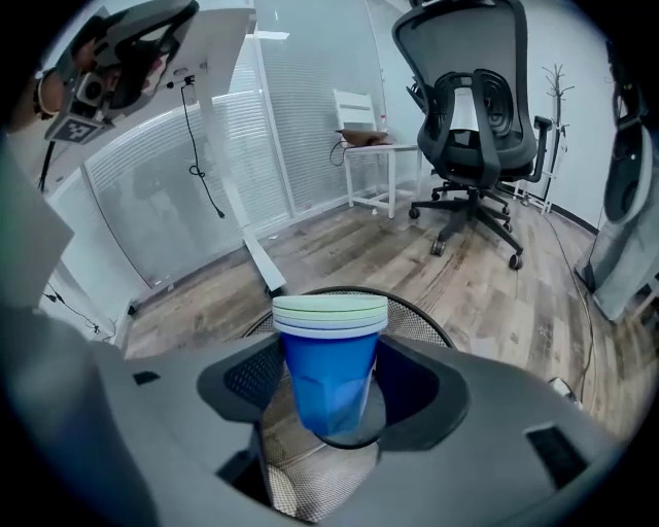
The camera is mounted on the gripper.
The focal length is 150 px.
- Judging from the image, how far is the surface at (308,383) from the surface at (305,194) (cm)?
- roughly 112.9 centimetres
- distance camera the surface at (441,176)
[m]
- roughly 0.525 metres
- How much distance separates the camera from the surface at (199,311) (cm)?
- roughly 53.2 centimetres
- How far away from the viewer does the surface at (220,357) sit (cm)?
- roughly 5.9 centimetres
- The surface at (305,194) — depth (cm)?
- roughly 106.3 centimetres
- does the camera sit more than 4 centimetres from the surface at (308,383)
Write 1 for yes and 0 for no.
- 1
